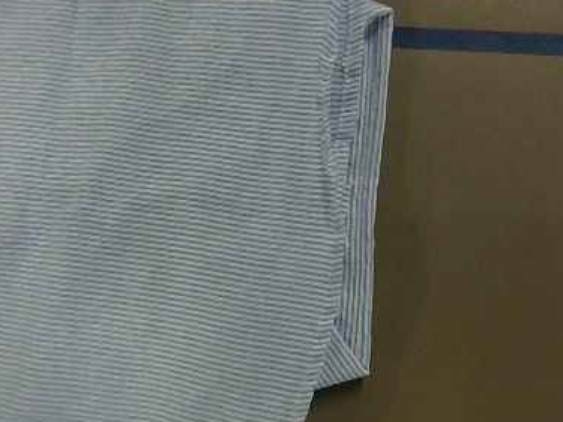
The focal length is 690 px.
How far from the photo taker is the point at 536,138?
30.2 centimetres

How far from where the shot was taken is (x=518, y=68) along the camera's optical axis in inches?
12.05

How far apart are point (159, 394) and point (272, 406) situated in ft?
0.169

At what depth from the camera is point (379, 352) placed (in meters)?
0.299

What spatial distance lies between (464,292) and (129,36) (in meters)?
0.191

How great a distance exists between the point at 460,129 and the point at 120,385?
18.8 cm

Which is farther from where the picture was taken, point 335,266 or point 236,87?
point 236,87

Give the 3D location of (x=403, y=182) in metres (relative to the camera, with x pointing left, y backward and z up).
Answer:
(-0.054, -0.307, 0.013)

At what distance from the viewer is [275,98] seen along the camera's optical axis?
1.022 feet

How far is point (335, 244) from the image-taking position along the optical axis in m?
0.296

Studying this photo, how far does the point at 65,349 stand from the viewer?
309 mm

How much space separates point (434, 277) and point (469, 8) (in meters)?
0.121

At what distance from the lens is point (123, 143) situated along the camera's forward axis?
31.7 cm

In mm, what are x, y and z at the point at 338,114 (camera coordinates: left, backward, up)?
(-25, -311, 43)

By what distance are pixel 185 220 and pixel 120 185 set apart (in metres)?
0.033

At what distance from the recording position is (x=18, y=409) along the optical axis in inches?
12.09

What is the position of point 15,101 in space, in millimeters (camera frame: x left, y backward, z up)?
(123, -329, 50)

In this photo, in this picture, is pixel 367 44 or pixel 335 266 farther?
pixel 367 44

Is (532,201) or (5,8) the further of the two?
(5,8)

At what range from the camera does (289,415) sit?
29.0cm

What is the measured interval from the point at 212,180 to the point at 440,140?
0.103 metres
